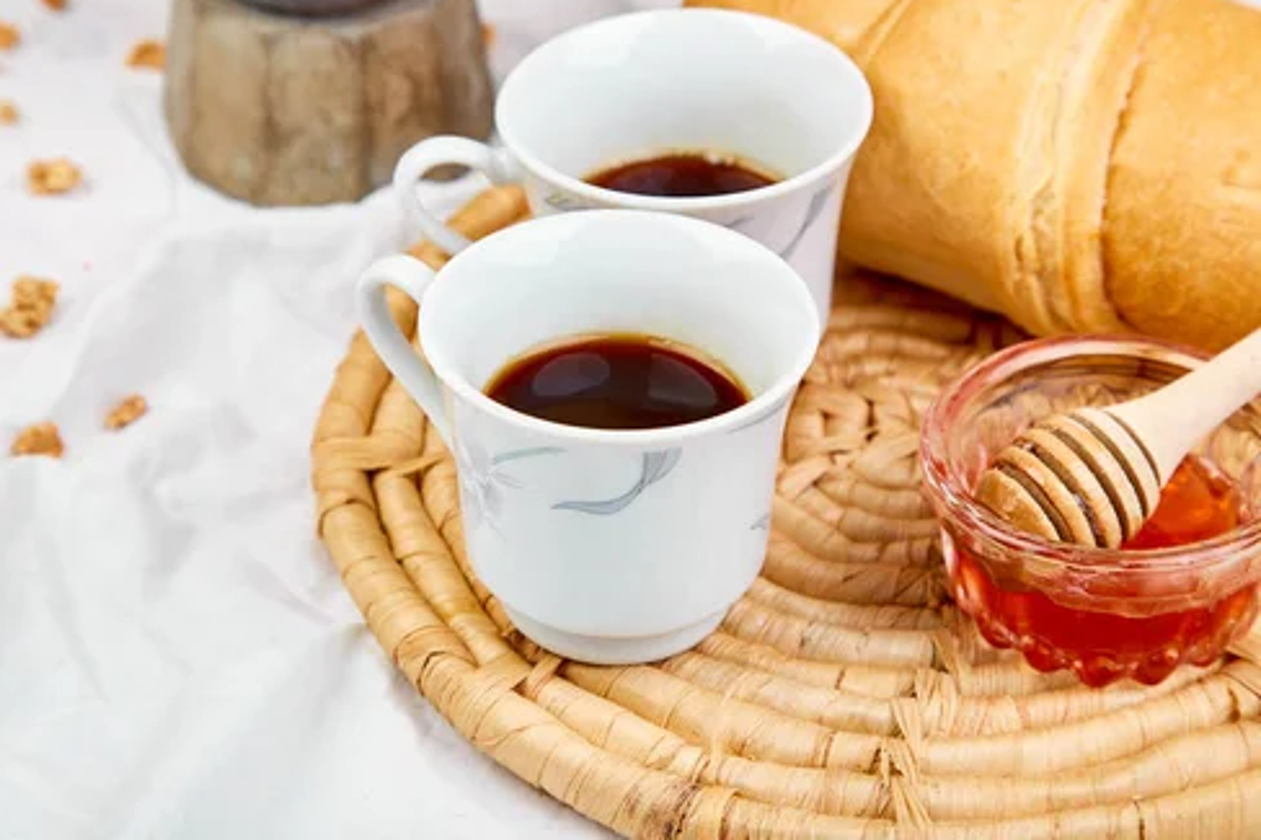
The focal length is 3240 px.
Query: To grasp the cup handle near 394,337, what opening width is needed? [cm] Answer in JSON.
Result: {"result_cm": 1.7}
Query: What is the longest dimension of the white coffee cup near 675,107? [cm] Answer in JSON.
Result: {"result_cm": 9.2}
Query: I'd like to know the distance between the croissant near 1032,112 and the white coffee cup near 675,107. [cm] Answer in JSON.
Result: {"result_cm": 7.4}
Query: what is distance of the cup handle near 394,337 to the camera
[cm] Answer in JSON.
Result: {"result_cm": 59.4}
